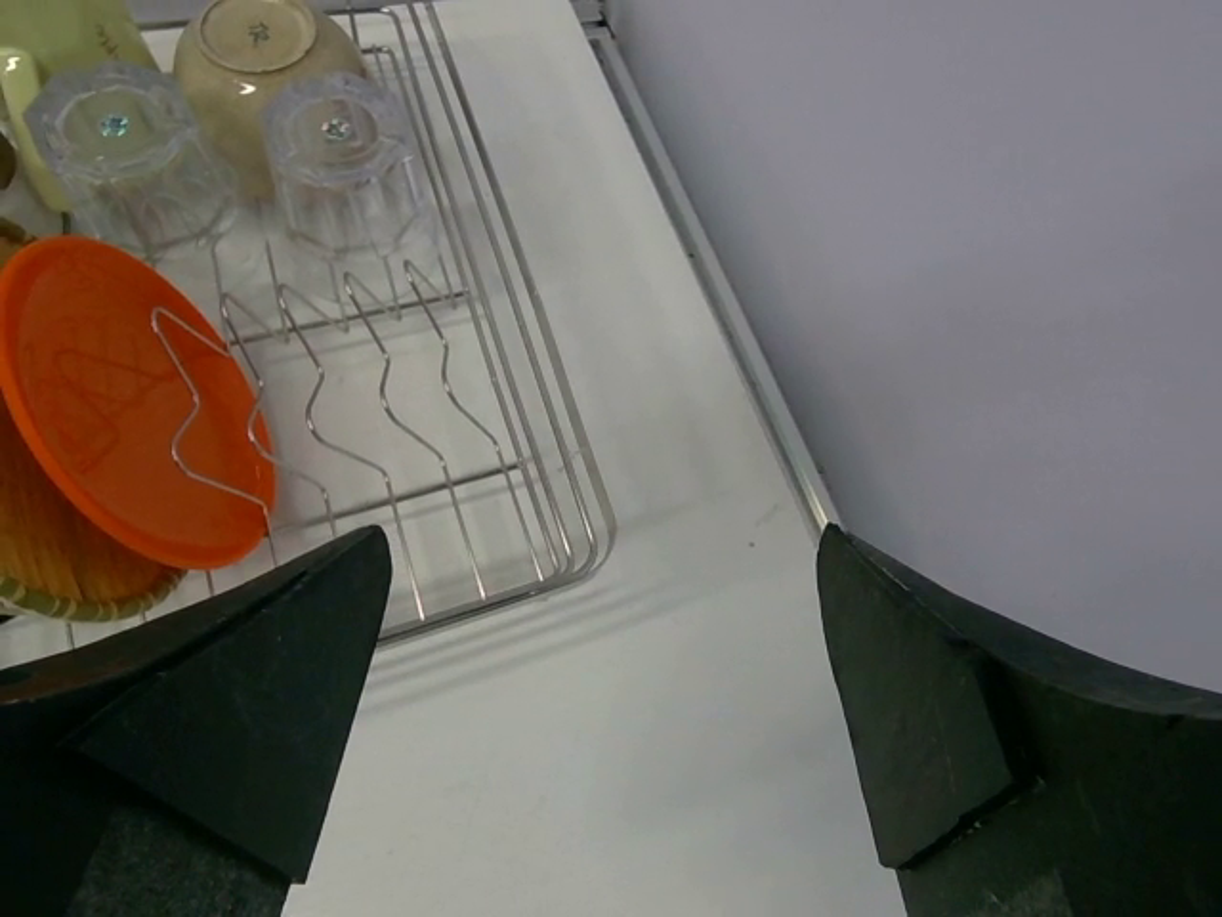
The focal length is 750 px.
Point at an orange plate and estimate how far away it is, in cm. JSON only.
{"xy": [100, 400], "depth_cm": 29.8}
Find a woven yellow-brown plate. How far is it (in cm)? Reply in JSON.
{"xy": [65, 572], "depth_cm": 27.4}
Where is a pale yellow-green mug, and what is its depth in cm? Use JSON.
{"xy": [48, 37], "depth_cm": 33.9}
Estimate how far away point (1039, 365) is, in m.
0.311
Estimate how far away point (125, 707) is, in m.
0.074
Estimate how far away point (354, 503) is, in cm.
39.9
